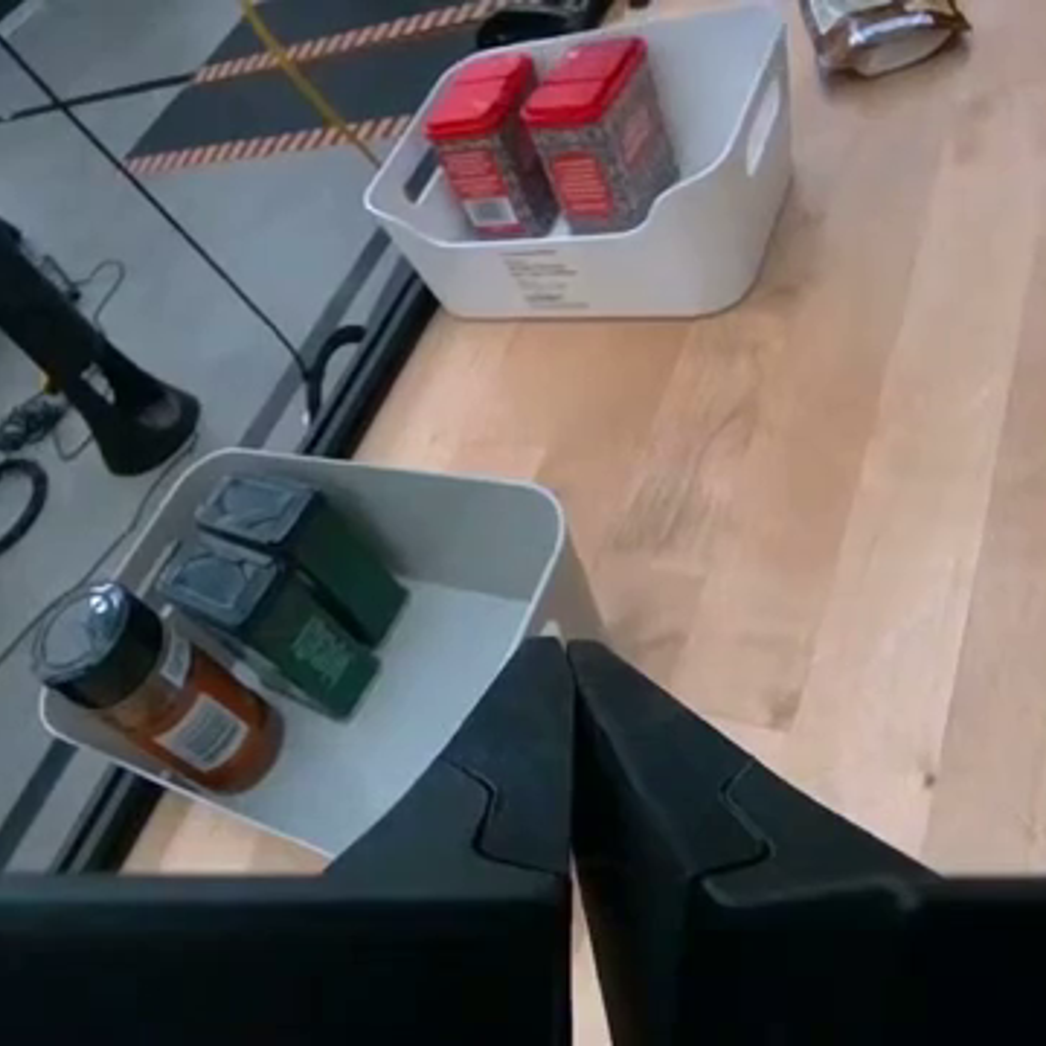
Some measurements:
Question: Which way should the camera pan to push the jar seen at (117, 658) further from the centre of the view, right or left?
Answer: Right.

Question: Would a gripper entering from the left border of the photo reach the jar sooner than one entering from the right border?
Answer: Yes.

